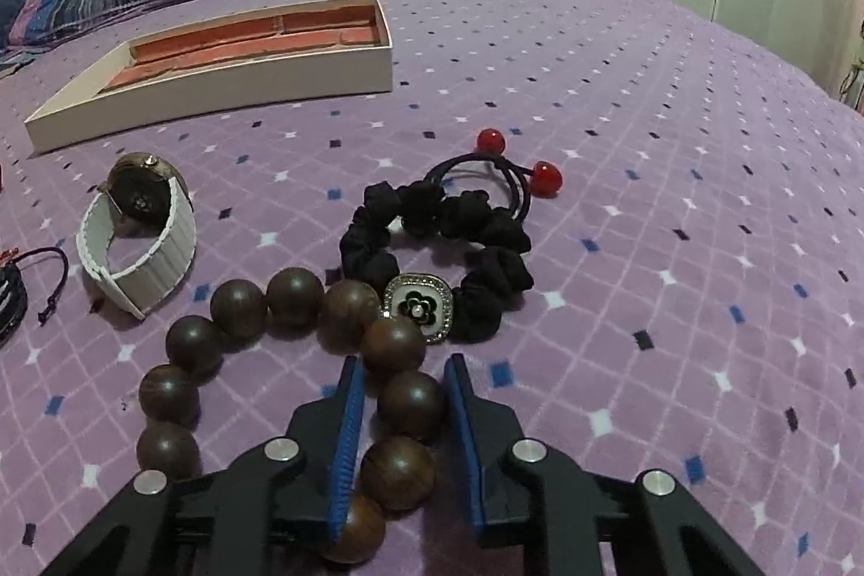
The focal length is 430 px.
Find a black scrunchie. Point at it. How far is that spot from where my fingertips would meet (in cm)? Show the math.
Where the fingertips would meet: at (401, 382), depth ≈ 12.9 cm
Black scrunchie: at (498, 274), depth ≈ 13.7 cm
Forward = object depth - fingertip depth = 13.7 - 12.9 = 0.8 cm
Right of the fingertips ≈ 3.1 cm
Down from the fingertips ≈ -3.3 cm
Distance = √(forward² + right² + down²) = √(0.8² + 3.1² + (-3.3)²) = 4.6 cm
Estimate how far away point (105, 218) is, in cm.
17.9
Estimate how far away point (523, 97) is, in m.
0.29
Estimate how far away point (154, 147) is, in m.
0.26
